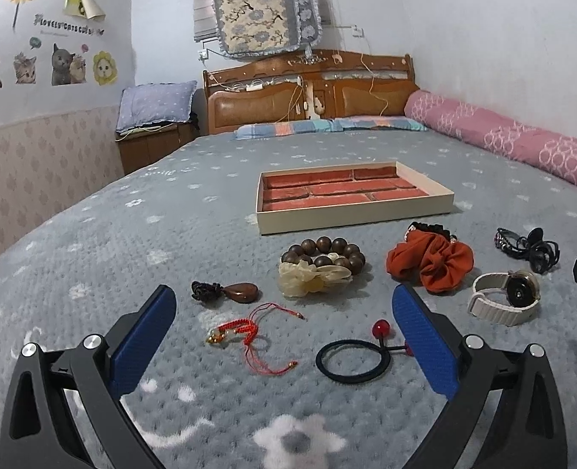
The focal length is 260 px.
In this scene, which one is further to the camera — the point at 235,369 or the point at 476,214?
the point at 476,214

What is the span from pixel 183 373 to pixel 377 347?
149 mm

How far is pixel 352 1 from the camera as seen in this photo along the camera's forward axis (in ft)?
5.01

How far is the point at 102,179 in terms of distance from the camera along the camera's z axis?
1.57 metres

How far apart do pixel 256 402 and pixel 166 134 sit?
6.479ft

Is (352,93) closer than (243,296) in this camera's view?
No

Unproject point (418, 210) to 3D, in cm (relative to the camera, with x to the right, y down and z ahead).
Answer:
(20.8, -3.6, 38.3)

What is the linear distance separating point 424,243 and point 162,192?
24.16 inches

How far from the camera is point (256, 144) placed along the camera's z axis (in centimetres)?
126.8

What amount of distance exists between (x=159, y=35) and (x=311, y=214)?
248.8cm

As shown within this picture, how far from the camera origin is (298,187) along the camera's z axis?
22.19 inches

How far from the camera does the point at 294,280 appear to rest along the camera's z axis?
0.782 ft

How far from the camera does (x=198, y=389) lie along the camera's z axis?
15.8cm

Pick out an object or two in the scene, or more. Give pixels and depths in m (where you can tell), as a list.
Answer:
- unfilled tray (353, 221): 0.383 m
- bead bracelet (325, 255)
- bed (70, 249): 0.347 m
- cream scrunchie (308, 281): 0.238 m
- red cord bracelet (249, 332)

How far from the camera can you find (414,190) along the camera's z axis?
1.634 ft

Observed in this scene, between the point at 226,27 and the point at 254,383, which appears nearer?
the point at 254,383

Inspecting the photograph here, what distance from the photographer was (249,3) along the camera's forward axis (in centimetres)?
150.9

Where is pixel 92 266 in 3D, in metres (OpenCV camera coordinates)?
(-0.283, 0.053, 0.304)
